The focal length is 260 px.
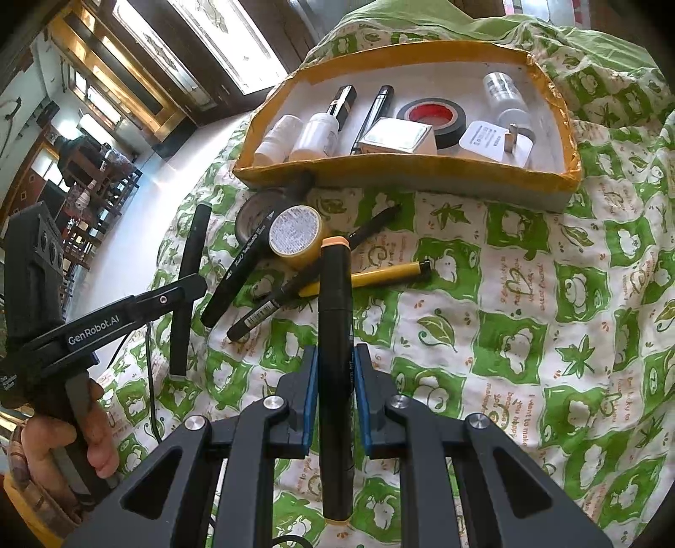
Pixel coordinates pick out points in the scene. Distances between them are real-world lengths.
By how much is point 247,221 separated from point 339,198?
87 millimetres

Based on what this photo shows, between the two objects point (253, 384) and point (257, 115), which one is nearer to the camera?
point (253, 384)

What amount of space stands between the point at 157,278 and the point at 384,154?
26.0 centimetres

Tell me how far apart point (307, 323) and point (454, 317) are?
94mm

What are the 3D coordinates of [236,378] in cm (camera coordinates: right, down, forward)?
(-7.1, 6.8, 16.8)

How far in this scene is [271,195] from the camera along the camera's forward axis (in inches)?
8.36

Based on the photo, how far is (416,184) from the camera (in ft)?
0.539

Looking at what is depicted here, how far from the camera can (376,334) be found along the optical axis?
0.490 ft

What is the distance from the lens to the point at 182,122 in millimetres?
1933

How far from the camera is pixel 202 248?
0.185 metres

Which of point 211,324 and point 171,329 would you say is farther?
point 211,324

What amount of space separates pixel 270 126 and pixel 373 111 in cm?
12.2

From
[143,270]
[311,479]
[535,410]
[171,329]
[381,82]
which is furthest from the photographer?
[143,270]

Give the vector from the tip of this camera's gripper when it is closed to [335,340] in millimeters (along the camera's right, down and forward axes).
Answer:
(-1, -13, -22)

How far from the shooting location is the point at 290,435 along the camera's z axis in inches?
2.51

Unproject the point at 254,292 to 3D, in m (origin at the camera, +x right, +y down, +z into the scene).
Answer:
(-0.065, 0.007, 0.200)

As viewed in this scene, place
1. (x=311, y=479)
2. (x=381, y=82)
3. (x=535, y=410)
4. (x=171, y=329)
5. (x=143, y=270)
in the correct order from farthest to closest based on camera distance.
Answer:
(x=143, y=270) > (x=381, y=82) > (x=171, y=329) > (x=311, y=479) > (x=535, y=410)

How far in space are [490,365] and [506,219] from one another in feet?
0.298

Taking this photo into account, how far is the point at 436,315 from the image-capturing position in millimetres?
138

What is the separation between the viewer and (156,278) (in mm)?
243

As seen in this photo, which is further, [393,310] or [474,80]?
[474,80]

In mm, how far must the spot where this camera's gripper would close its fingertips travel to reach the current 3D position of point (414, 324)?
47

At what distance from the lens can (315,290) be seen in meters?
0.175

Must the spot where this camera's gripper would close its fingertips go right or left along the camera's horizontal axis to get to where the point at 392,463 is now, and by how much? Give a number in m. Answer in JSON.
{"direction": "right", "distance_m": 0.030}

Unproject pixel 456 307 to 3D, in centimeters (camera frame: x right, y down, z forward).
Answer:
(6.8, 1.3, 13.5)

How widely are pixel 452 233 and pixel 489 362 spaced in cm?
8.1

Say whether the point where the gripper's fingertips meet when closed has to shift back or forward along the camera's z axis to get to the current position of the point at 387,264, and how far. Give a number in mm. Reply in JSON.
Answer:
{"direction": "forward", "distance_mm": 37}
